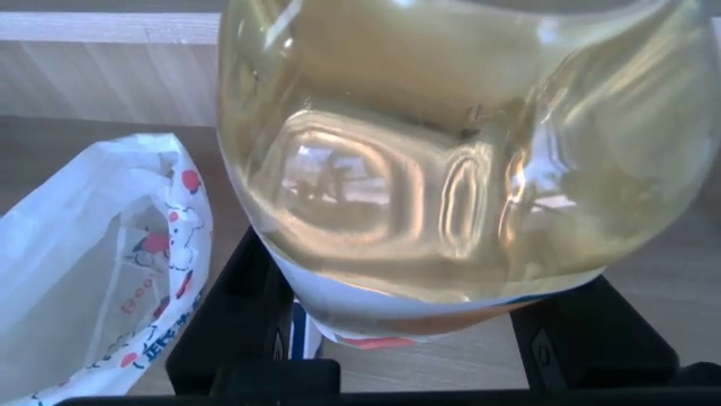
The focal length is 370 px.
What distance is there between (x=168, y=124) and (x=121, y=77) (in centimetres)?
9.7

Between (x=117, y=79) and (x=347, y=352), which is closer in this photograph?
(x=347, y=352)

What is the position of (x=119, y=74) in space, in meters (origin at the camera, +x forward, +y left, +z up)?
(0.567, 0.370, 0.199)

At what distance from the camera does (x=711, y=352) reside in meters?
0.351

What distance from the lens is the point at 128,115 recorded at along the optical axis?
2.081 ft

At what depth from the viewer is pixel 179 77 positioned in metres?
0.549

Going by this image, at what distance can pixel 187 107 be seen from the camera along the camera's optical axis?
594 millimetres

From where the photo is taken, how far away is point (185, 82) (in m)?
0.556

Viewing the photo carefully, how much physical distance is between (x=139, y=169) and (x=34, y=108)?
40.1 centimetres

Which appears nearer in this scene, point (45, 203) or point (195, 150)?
point (45, 203)

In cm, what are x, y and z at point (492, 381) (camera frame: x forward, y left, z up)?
(35.0, -13.0, -17.2)

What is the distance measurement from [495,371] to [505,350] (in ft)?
0.081

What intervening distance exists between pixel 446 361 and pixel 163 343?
0.914 ft

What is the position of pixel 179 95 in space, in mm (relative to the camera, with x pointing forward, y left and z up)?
(577, 281, 169)

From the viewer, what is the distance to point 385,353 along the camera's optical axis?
0.374 m

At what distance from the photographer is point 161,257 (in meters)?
0.460

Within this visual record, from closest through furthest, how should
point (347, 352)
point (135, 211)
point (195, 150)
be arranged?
point (347, 352) → point (135, 211) → point (195, 150)

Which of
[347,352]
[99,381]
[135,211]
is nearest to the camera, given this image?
[99,381]

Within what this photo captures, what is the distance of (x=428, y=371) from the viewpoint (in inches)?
14.25

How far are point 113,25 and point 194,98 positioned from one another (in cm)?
28.3

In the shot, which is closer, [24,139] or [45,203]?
[45,203]

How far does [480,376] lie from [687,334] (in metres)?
0.214

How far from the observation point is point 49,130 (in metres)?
0.678
